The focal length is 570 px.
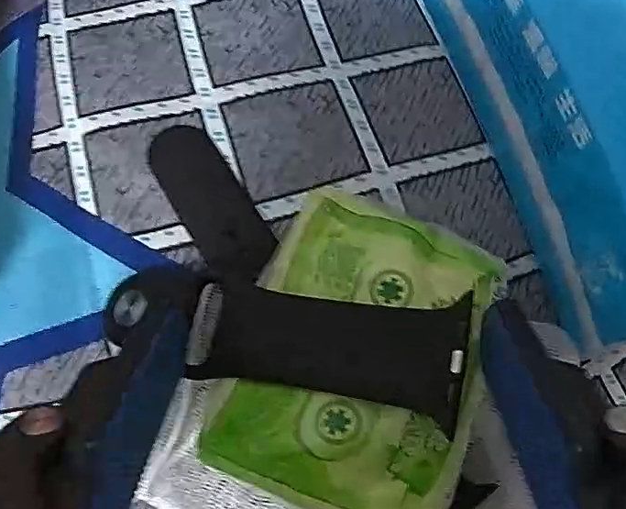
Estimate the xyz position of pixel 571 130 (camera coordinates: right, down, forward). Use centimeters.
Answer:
(6.4, -2.9, 12.6)

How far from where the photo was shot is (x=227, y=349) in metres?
0.123

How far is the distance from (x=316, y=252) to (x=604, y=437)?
7.7cm

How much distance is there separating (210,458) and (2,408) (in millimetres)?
63

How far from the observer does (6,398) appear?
0.134m

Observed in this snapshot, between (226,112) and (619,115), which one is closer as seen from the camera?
(619,115)

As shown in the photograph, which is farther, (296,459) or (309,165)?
(309,165)

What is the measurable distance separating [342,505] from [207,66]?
0.132 m

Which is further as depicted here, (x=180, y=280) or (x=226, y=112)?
(x=226, y=112)

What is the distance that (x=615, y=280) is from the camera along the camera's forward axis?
0.404 feet

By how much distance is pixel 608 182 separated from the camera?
0.118 meters

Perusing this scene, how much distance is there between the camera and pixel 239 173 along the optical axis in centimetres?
16.1

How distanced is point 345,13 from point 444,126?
0.052 metres

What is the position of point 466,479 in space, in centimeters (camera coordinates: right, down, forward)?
(4.0, 6.2, 14.1)

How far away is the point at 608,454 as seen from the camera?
0.240ft

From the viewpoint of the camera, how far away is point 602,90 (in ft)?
0.392

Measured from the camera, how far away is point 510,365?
10.0 cm

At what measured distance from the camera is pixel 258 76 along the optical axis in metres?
0.169

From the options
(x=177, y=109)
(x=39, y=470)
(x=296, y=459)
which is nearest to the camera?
(x=39, y=470)

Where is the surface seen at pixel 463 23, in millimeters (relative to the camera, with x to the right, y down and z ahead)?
(48, -72, 163)

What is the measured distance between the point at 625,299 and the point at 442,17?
11.2cm

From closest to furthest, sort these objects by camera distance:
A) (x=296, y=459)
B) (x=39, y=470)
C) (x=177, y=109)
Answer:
(x=39, y=470), (x=296, y=459), (x=177, y=109)

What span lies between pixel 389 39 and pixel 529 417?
0.448ft
